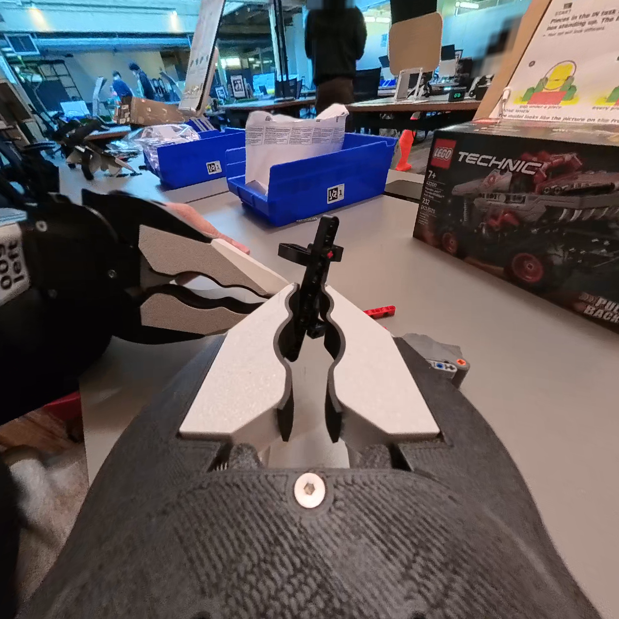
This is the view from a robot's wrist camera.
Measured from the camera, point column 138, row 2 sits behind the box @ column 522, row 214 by 4.158 m.
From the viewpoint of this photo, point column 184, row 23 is 4.821 m away.
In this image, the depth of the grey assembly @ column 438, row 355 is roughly 0.205 m.
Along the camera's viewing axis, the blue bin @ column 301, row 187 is 0.450 m out.
